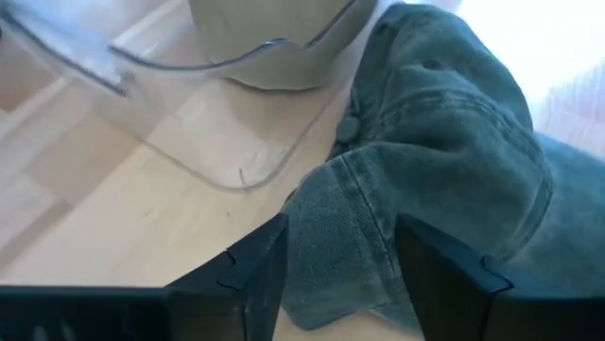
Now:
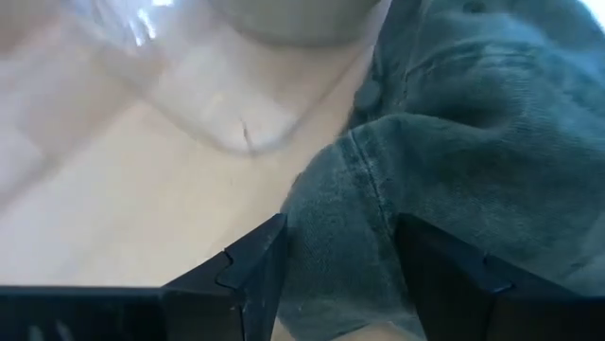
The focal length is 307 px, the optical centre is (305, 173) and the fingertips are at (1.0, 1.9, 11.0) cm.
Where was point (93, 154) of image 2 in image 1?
[102, 197]
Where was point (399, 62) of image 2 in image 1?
[373, 101]
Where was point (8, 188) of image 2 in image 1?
[27, 231]
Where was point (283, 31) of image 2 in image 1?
[268, 80]
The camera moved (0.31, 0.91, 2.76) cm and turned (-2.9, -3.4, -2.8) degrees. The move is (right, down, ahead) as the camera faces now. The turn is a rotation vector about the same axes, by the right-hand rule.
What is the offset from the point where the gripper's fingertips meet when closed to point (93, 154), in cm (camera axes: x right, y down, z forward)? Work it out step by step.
Same point in image 1: (102, 197)
Lens distortion: small
Without the rotation = (102, 197) rotated by (2.9, 3.4, 2.8) degrees = (127, 172)
Shift in x = 127 - 93 = 34 px
Pixels from centre = 127 - 305 = -178 px
Depth = (focal length * move right - pixels from centre * move ahead) / shift = (307 * 0.31 - (-178) * 2.76) / 34 = (95.17 - (-491.28)) / 34 = 586.45 / 34 = 17.2 cm
Right of the camera = (x - centre x) * depth / focal length = (93 - 305) * 17.2 / 307 = -11.9 cm
Down from the camera = (y - centre y) * depth / focal length = (154 - 173) * 17.2 / 307 = -1.1 cm
Offset = (right, down, depth) - fingertips = (-11.9, -1.1, 17.2) - (1.0, 1.9, 11.0) = (-12.9, -3.0, 6.2) cm
If I closed now, would that point be between the fingertips? no
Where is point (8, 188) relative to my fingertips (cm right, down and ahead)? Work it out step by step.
Same point in image 1: (27, 231)
Lens distortion: small
Without the rotation = (27, 231) rotated by (2.9, 3.4, 2.8) degrees = (58, 200)
Shift in x = 58 - 8 = 50 px
Pixels from centre = 58 - 305 = -247 px
Depth = (focal length * move right - pixels from centre * move ahead) / shift = (307 * 0.31 - (-247) * 2.76) / 50 = (95.17 - (-681.72)) / 50 = 776.89 / 50 = 15.5 cm
Right of the camera: about -15.2 cm
Down from the camera: about 0.8 cm
Offset = (right, down, depth) - fingertips = (-15.2, 0.8, 15.5) - (1.0, 1.9, 11.0) = (-16.2, -1.1, 4.5) cm
If I closed now, would that point be between the fingertips? no
